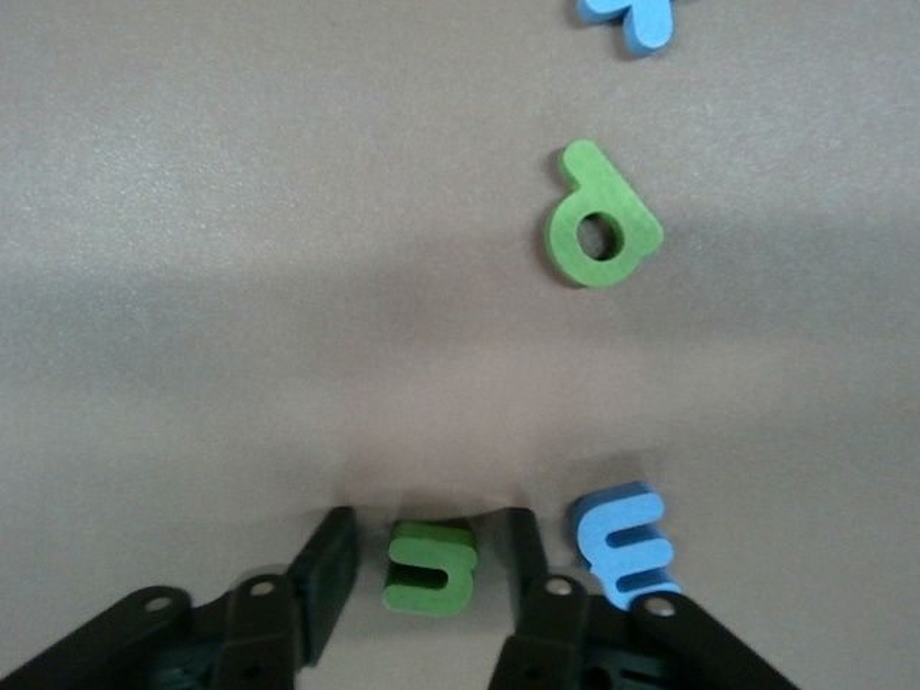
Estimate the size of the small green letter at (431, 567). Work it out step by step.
Real span ≈ 2.5 cm
Opposite edges: (426, 614), (436, 522)
Span in the image = √((436 - 426)² + (614 - 522)²) = 93 px
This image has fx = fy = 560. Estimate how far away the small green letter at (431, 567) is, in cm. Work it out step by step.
Distance from the camera = focal length · real span / span in the image = 560 · 2.5 / 93 = 15.1 cm
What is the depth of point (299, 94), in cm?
13.1
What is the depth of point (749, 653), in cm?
9.5
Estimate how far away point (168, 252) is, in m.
0.14
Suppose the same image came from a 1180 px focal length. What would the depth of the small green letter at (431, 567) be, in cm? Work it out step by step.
Distance from the camera = focal length · real span / span in the image = 1180 · 2.5 / 93 = 31.7 cm
